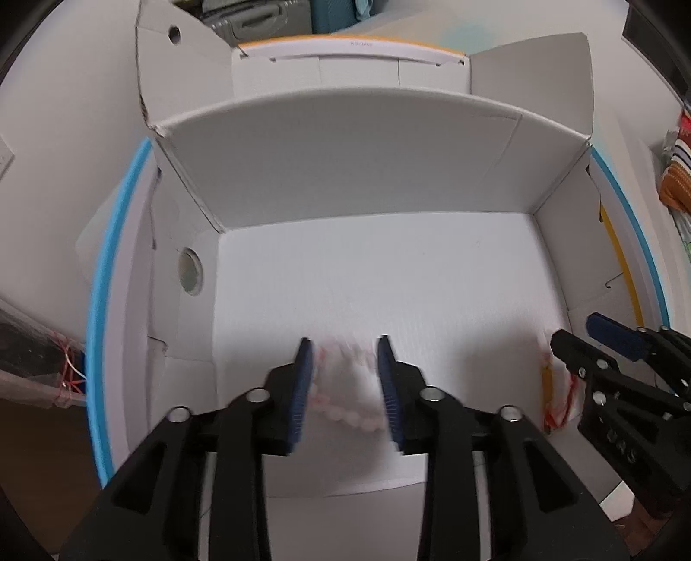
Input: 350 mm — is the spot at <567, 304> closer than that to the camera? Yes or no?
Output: Yes
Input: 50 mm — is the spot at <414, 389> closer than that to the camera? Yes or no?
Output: No
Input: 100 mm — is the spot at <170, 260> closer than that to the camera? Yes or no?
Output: No
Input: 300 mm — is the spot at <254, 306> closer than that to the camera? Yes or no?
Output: Yes
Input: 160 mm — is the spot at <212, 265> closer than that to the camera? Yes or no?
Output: No
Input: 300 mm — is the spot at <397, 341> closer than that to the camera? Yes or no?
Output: Yes
